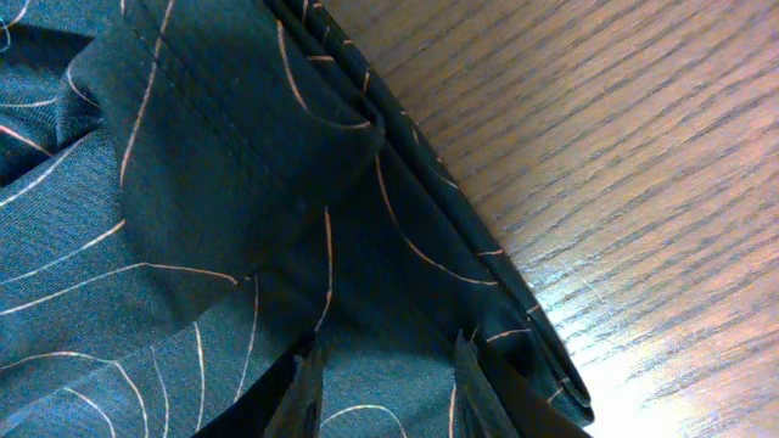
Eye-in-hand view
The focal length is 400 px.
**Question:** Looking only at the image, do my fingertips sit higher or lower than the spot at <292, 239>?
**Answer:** Lower.

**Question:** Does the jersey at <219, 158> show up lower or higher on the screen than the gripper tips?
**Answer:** Higher.

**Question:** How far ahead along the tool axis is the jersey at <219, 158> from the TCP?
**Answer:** Around 0.013 meters.

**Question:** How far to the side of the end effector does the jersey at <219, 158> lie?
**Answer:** Left by 0.037 meters.

